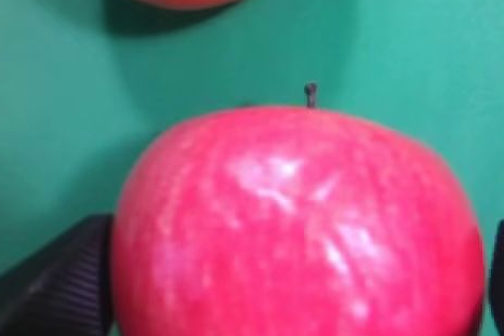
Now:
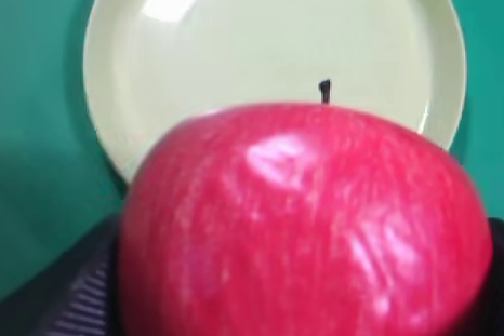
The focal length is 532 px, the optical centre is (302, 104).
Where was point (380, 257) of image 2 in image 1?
moved
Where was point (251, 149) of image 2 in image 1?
moved
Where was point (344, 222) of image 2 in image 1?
moved
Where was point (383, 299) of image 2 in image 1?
moved
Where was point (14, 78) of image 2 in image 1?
out of view
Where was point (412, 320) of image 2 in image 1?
moved
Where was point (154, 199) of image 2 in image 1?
on the gripper
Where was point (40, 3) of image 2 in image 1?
out of view
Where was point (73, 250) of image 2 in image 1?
on the gripper
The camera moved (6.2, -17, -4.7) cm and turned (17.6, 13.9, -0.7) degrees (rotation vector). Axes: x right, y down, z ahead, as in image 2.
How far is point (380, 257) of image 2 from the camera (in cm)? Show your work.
Same point in image 1: it moved, so can't triangulate
Estimated depth ~ 8.0 cm
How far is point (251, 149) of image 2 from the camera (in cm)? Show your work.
Same point in image 1: it moved, so can't triangulate
Estimated depth ~ 8.8 cm
